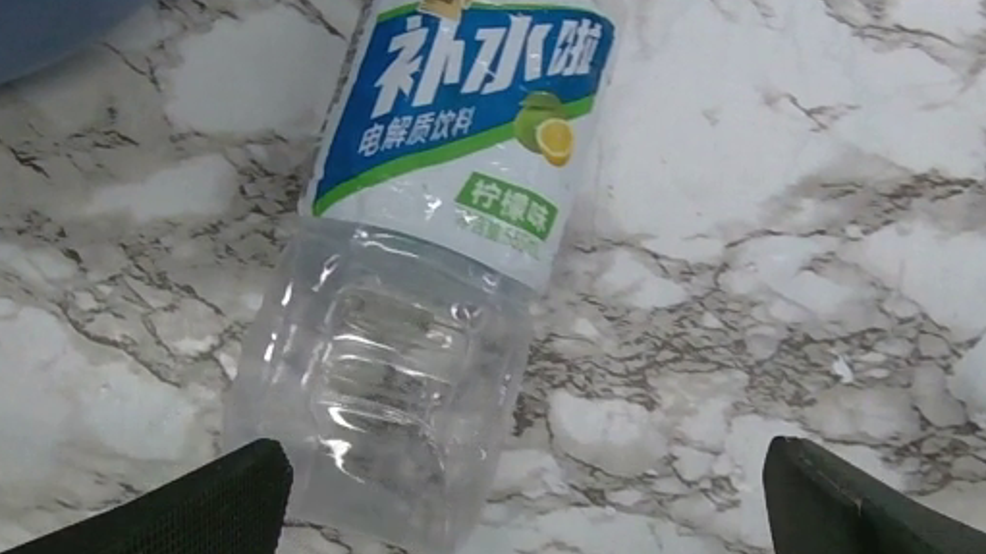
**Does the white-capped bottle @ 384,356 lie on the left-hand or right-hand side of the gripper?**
Left

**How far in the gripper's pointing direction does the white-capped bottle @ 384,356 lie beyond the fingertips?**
About 4.0 cm

